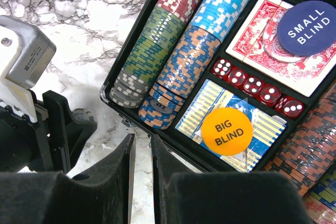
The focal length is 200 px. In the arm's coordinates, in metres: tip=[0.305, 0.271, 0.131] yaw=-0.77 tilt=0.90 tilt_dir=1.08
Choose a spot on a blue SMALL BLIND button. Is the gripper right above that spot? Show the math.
Blue SMALL BLIND button: pixel (309, 22)
Where the gripper would land: (172, 128)
Error right in the image ≈ 0.127 m
Error up in the image ≈ 0.098 m
Image right, in the arm's axes = (cos(yaw), sin(yaw)) = (cos(-0.77), sin(-0.77)) = (0.718, -0.696)
Image up, in the arm's axes = (-sin(yaw), cos(yaw)) = (0.696, 0.718)
Move = error right * image right + error up * image up = 0.127 * (0.718, -0.696) + 0.098 * (0.696, 0.718) = (0.159, -0.018) m
New position = tip + move = (0.305, 0.271) + (0.159, -0.018) = (0.464, 0.253) m
Length of the move = sqrt(0.159^2 + (-0.018)^2) = 0.160 m
Lined up (within 0.02 m)? 0.160 >= 0.02, so no
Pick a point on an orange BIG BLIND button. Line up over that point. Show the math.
Orange BIG BLIND button: pixel (226, 131)
Where the gripper would land: (172, 128)
Error right in the image ≈ 0.058 m
Error up in the image ≈ -0.001 m
Image right, in the arm's axes = (cos(yaw), sin(yaw)) = (cos(-0.77), sin(-0.77)) = (0.718, -0.696)
Image up, in the arm's axes = (-sin(yaw), cos(yaw)) = (0.696, 0.718)
Move = error right * image right + error up * image up = 0.058 * (0.718, -0.696) + (-0.001) * (0.696, 0.718) = (0.041, -0.041) m
New position = tip + move = (0.305, 0.271) + (0.041, -0.041) = (0.346, 0.230) m
Length of the move = sqrt(0.041^2 + (-0.041)^2) = 0.058 m
Lined up before moving (within 0.02 m)? 0.058 >= 0.02, so no
